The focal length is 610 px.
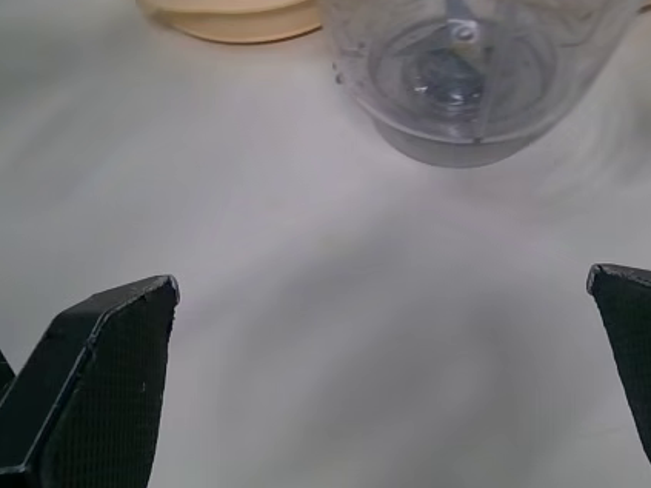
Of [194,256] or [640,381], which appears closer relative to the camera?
[640,381]

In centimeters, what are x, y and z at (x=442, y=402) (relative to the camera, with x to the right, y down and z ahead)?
(3.5, 4.7, 17.7)

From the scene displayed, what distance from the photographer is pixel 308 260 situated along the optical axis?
0.699ft

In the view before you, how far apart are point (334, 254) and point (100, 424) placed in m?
0.149

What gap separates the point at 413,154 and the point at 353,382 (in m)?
0.095

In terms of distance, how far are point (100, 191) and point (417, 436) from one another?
15.5cm

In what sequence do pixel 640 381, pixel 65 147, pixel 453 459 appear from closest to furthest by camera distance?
1. pixel 640 381
2. pixel 453 459
3. pixel 65 147

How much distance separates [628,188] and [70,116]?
229 mm

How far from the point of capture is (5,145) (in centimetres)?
26.1

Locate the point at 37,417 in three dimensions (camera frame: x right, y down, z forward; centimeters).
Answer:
(-2.9, 1.8, 6.0)

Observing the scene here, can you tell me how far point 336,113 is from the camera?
0.250 m

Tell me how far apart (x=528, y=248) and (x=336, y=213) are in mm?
69

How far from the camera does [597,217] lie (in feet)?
0.696

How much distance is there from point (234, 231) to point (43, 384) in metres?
0.160

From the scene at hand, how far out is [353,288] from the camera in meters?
0.205

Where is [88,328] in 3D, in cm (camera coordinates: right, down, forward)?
(-2.9, 1.0, 7.2)

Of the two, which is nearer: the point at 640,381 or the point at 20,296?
the point at 640,381

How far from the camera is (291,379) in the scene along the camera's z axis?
18.8 centimetres

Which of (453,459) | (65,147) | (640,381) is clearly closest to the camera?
(640,381)

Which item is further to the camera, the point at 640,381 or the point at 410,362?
the point at 410,362

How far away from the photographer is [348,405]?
0.595 ft

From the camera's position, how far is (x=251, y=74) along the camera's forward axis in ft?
0.880

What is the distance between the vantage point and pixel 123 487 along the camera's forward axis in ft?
0.240
